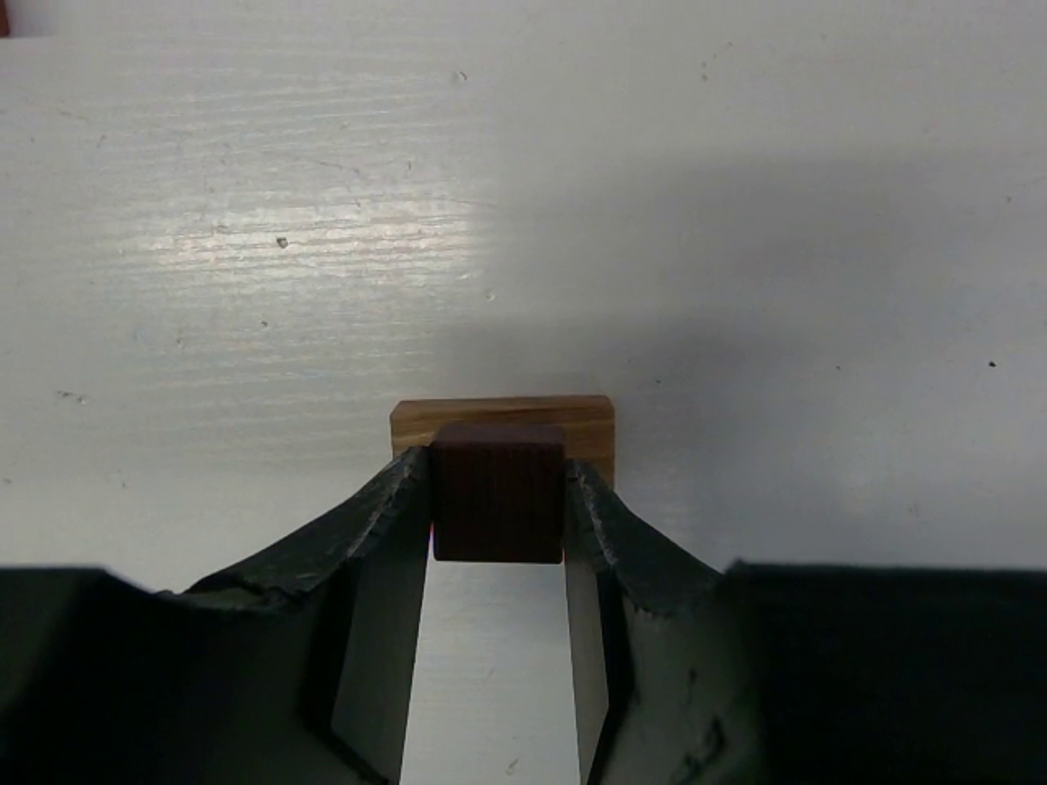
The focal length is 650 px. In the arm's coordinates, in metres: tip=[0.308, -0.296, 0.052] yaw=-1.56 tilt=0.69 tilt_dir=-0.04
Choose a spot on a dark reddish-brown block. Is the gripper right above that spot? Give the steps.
Dark reddish-brown block: pixel (496, 473)
Going straight down, the gripper lands at: (497, 470)
Error right in the image ~ 0.000 m
Error up in the image ~ 0.001 m
Image right, in the arm's axes = (cos(yaw), sin(yaw)) = (cos(-1.56), sin(-1.56)) = (0.011, -1.000)
Image up, in the arm's axes = (-sin(yaw), cos(yaw)) = (1.000, 0.011)
Move = error right * image right + error up * image up = 0.000 * (0.011, -1.000) + 0.001 * (1.000, 0.011) = (0.001, 0.000) m
New position = tip + move = (0.308, -0.296) + (0.001, 0.000) = (0.309, -0.296) m
Distance to move = sqrt(0.001**2 + 0.000**2) = 0.001 m
Lined up (within 0.02 m)? 0.001 < 0.02, so yes
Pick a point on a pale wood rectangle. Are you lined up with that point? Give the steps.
Pale wood rectangle: pixel (583, 416)
Going straight down, the gripper lands at: (497, 470)
Error right in the image ~ 0.023 m
Error up in the image ~ 0.008 m
Image right, in the arm's axes = (cos(yaw), sin(yaw)) = (cos(-1.56), sin(-1.56)) = (0.011, -1.000)
Image up, in the arm's axes = (-sin(yaw), cos(yaw)) = (1.000, 0.011)
Move = error right * image right + error up * image up = 0.023 * (0.011, -1.000) + 0.008 * (1.000, 0.011) = (0.008, -0.023) m
New position = tip + move = (0.308, -0.296) + (0.008, -0.023) = (0.316, -0.319) m
Distance to move = sqrt(0.008**2 + (-0.023)**2) = 0.024 m
Lined up (within 0.02 m)? 0.024 >= 0.02, so no
